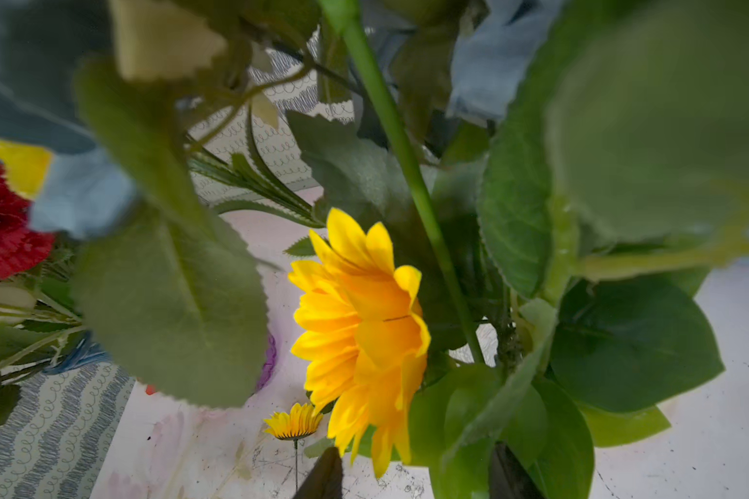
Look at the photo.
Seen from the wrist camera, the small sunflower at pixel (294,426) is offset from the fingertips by 0.14 m to the left.
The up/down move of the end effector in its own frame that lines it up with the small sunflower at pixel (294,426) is 0.22 m down.
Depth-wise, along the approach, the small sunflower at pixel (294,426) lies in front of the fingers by 0.20 m.
